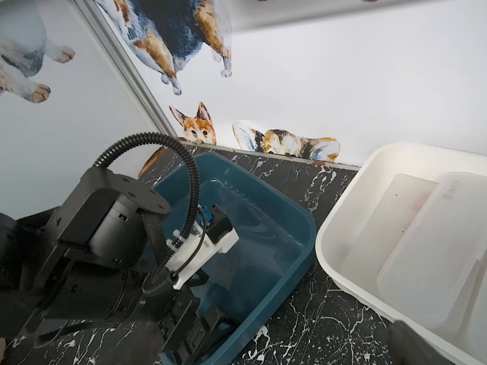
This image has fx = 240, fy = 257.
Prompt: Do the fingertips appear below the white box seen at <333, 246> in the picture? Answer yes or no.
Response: Yes.

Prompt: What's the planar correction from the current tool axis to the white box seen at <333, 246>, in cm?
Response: Right 8.0 centimetres and down 11.7 centimetres.

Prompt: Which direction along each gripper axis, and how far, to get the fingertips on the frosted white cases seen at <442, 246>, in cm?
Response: Right 20.3 centimetres, down 9.4 centimetres and forward 17.5 centimetres.

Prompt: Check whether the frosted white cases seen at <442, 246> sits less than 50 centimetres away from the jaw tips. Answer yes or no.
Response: Yes.

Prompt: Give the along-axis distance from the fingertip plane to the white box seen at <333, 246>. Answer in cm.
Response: 20.4 centimetres.

